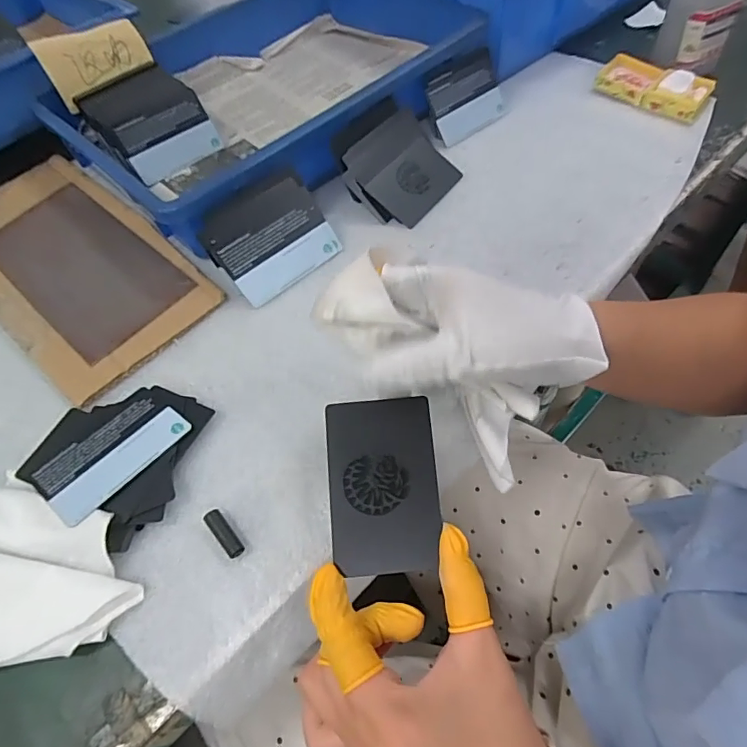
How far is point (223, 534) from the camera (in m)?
0.283
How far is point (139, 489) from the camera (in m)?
0.304
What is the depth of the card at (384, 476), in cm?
24.5
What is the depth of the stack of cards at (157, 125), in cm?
46.6
